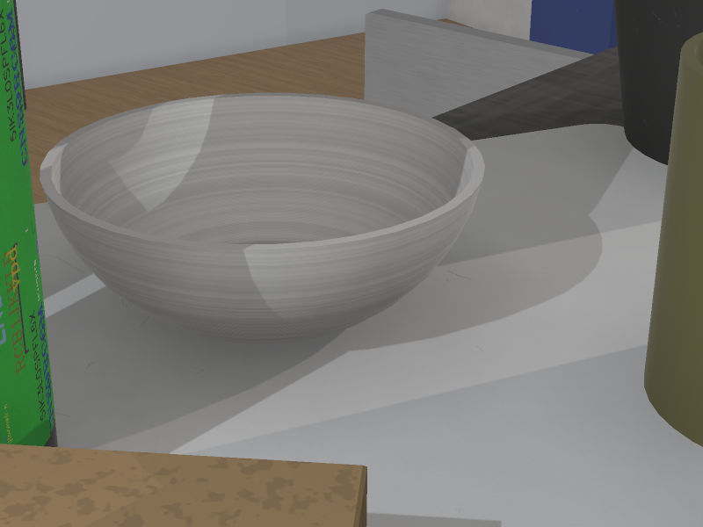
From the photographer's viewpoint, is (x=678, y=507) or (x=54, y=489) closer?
(x=54, y=489)

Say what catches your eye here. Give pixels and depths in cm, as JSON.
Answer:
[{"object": "bowl", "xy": [263, 198], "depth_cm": 41.4}]

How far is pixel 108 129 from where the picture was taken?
0.39 m

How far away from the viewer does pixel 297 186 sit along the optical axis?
41.4cm

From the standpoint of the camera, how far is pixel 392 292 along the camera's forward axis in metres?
0.34

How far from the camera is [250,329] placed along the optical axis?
1.092 ft

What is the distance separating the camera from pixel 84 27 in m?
3.53

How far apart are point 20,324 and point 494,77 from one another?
1730 millimetres

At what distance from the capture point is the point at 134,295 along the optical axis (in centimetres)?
33.4

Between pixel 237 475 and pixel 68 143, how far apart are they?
0.16 meters

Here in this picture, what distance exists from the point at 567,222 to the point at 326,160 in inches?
3.26

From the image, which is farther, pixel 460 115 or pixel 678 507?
pixel 460 115

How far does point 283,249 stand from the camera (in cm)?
30.9

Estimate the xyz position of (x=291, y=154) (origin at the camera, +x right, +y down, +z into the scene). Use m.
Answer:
(-0.019, -0.034, 0.416)

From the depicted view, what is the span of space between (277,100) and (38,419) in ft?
0.54

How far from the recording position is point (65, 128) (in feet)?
10.55

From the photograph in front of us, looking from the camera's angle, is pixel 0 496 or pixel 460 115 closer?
pixel 0 496

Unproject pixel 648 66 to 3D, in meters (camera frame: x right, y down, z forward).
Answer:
(0.106, -0.070, 0.471)
